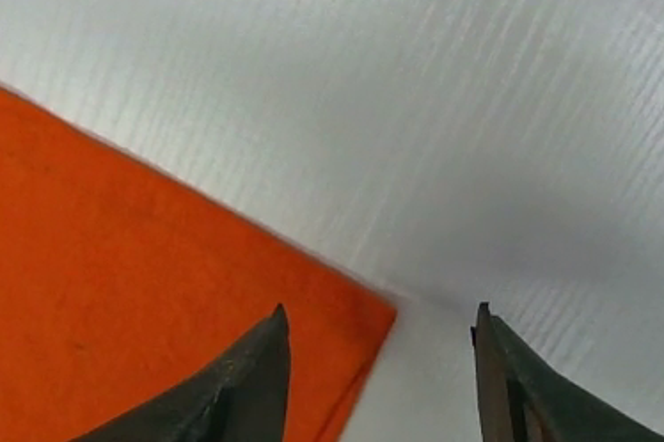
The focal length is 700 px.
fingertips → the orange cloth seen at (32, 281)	0.11 meters
